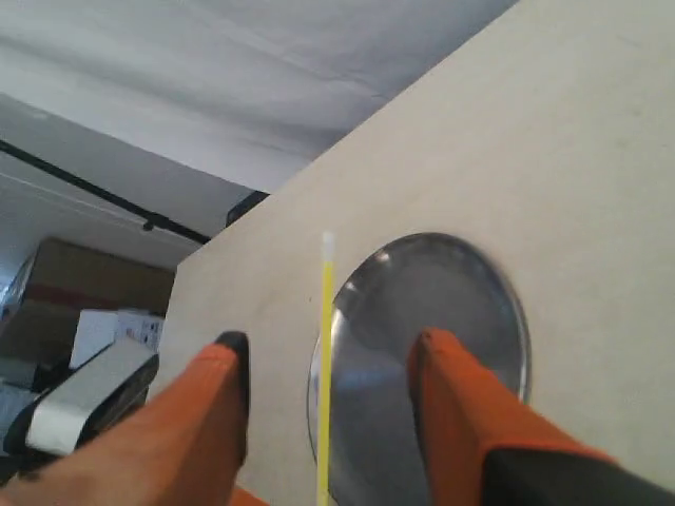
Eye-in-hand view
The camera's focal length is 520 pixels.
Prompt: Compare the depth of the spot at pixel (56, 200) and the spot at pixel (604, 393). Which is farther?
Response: the spot at pixel (56, 200)

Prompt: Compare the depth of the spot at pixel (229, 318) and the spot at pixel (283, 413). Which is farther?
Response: the spot at pixel (229, 318)

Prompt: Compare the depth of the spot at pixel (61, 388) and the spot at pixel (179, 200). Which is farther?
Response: the spot at pixel (179, 200)

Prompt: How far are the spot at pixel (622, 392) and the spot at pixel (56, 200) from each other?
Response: ~153.7 centimetres

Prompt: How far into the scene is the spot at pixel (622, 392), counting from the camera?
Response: ~32.8 centimetres

